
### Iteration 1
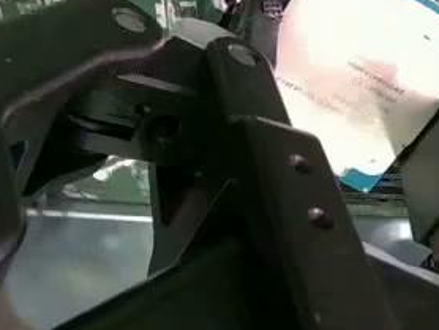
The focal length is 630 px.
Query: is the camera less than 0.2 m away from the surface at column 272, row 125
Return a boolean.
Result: True
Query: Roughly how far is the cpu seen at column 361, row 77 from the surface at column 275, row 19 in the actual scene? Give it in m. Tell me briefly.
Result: Just about 0.025 m.
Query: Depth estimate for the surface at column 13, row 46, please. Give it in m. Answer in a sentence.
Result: The depth is 0.091 m.

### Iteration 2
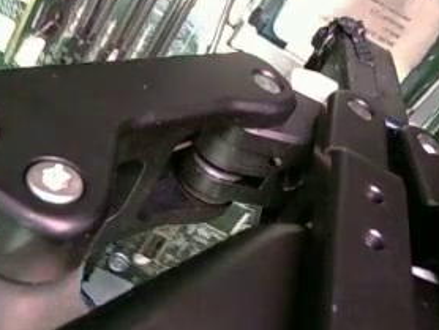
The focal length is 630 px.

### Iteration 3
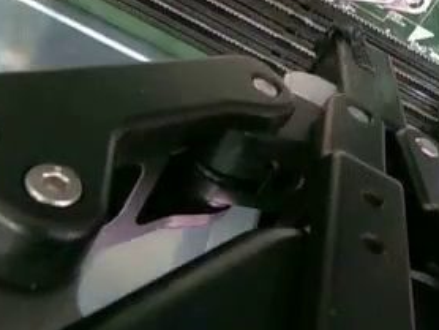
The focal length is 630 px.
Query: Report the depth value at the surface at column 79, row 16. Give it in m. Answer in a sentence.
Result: I'd estimate 0.222 m.
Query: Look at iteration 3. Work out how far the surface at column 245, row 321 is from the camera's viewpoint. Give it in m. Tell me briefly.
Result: Roughly 0.075 m from the viewpoint.
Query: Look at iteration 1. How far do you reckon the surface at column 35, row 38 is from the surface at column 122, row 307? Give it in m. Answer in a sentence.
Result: It's about 0.045 m.
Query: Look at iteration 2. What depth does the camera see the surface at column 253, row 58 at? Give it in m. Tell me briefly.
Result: Around 0.122 m.
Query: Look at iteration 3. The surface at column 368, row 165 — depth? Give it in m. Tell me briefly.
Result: Approximately 0.105 m.
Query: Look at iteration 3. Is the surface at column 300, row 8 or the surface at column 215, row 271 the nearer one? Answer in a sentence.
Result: The surface at column 215, row 271 is closer.
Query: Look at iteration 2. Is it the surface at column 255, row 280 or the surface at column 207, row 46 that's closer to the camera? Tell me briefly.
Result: the surface at column 255, row 280
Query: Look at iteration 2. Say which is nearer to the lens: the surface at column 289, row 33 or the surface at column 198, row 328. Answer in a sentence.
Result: The nearer one is the surface at column 198, row 328.
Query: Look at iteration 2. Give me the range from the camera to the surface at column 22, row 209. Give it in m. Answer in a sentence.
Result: It's roughly 0.072 m from the lens.
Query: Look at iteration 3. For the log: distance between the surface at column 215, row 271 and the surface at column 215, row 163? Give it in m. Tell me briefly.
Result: About 0.034 m, straight-line.
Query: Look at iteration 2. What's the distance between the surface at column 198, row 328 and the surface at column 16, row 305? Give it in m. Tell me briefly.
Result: Estimated: 0.021 m.
